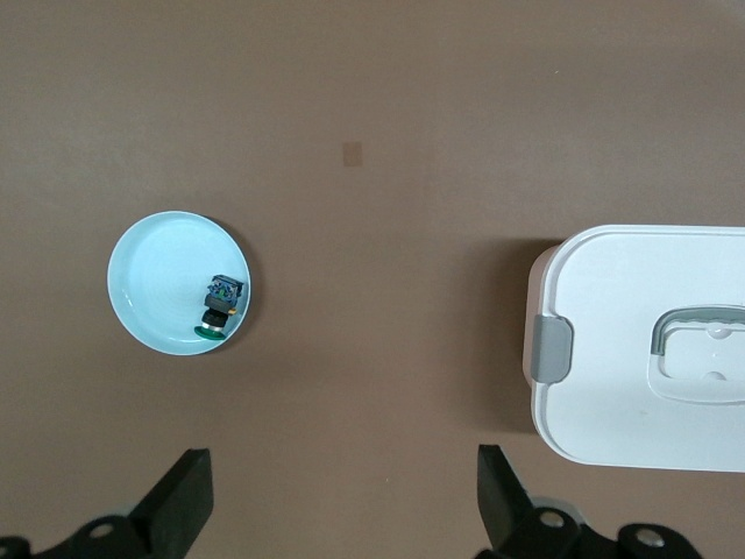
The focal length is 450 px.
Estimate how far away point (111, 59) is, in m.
0.556
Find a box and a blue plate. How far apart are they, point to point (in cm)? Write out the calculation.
Box: pixel (629, 351), depth ≈ 42.8 cm
Blue plate: pixel (146, 292), depth ≈ 59.0 cm
Difference in the image plane ≈ 54.6 cm
Depth difference = 59.0 − 42.8 = 16.2 cm
Straight-line distance = √(difference in the image plane² + depth difference²) = √(54.6² + 16.2²) = 57.0 cm
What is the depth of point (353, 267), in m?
0.580
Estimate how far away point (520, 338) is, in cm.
58.5
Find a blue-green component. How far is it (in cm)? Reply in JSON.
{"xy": [219, 303], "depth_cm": 55.9}
